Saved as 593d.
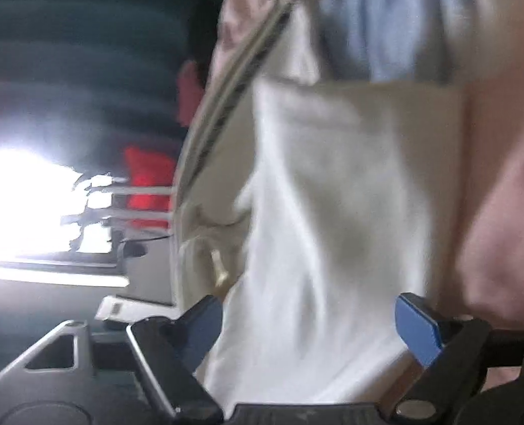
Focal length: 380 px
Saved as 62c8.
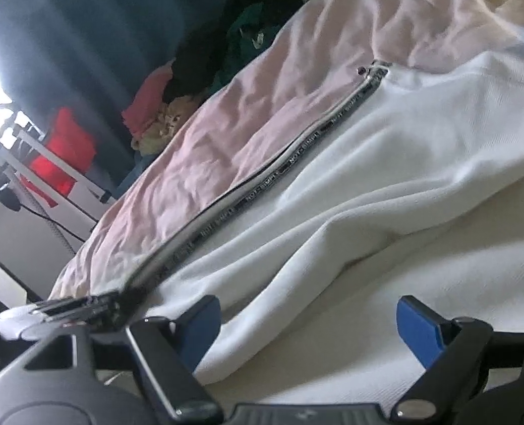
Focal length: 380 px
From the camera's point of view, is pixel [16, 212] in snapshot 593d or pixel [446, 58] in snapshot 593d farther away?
Pixel [16, 212] in snapshot 593d.

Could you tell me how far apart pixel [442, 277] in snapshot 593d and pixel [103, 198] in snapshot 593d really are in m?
I get 1.34 m.

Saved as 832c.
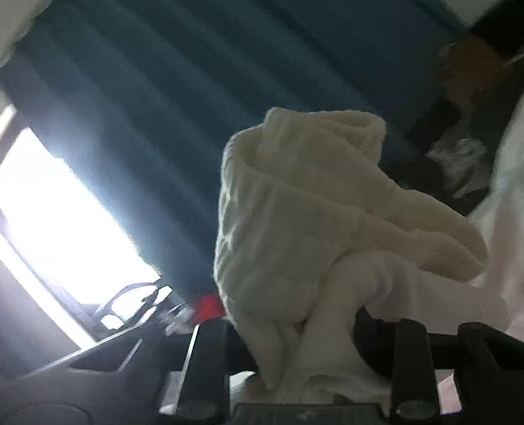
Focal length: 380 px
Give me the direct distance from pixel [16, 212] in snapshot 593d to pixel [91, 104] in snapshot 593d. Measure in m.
0.76 m or so.

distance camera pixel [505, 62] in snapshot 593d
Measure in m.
About 0.13 m.

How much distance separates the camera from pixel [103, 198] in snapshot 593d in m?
It's about 1.31 m away.

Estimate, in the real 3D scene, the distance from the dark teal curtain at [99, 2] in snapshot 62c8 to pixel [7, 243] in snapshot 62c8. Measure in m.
Around 1.23 m.

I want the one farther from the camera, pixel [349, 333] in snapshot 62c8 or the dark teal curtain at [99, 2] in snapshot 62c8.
It's the dark teal curtain at [99, 2] in snapshot 62c8.

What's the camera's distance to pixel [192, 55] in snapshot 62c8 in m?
It's roughly 1.22 m from the lens.

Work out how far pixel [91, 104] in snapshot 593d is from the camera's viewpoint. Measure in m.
I'd say 1.48 m.

